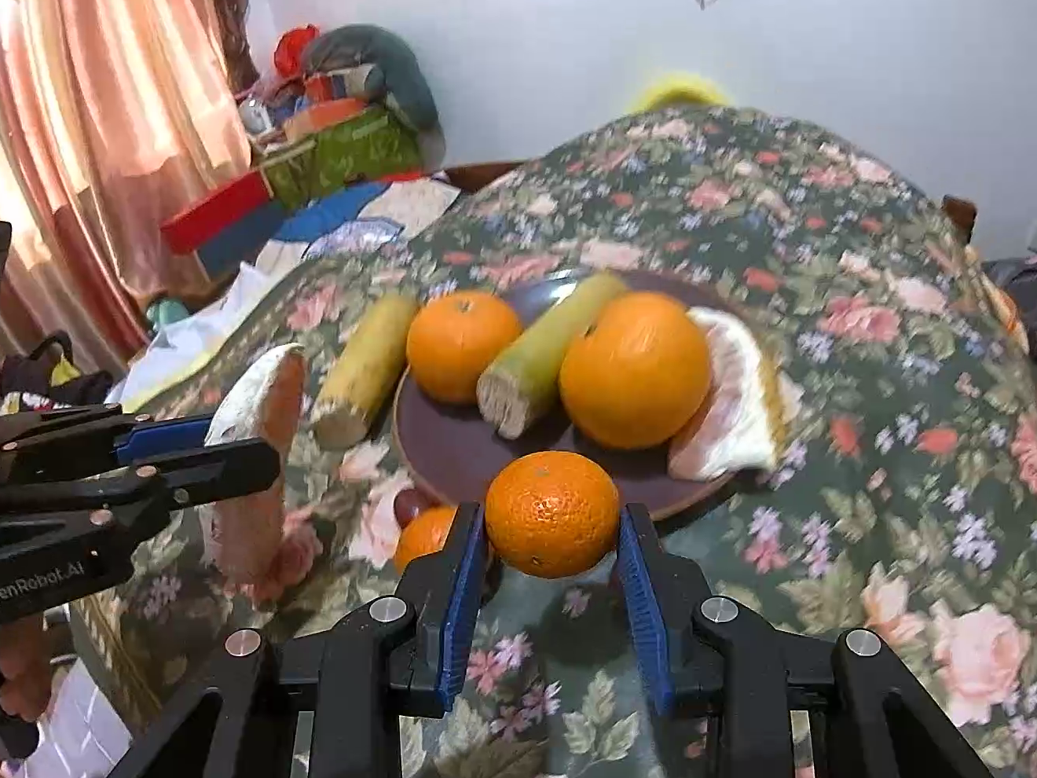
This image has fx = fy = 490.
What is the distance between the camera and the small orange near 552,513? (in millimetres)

Somewhere near 106 millimetres.

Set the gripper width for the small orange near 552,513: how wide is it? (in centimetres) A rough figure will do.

It measures about 3 centimetres.

